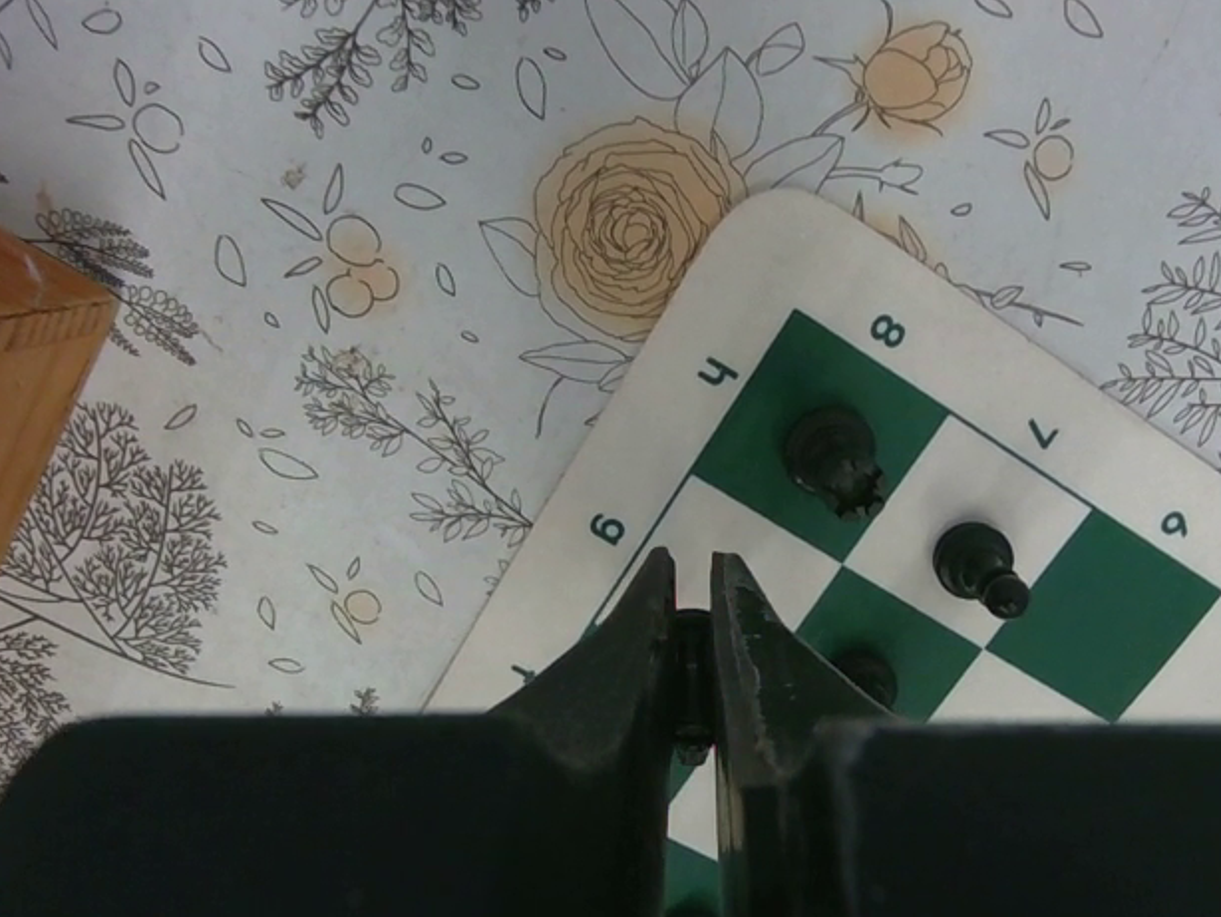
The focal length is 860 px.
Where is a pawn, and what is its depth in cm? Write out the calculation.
Position in the image: (977, 561)
Endpoints: (970, 599), (1002, 535)
Size in the image = √((1002 − 970)² + (599 − 535)²) = 72 px
Real size ≈ 1.4 cm
Depth = focal length × real size / size in the image = 860 × 1.4 / 72 = 16.7 cm
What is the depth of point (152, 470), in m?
0.164
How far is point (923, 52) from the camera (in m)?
0.150
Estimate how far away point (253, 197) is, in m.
0.151
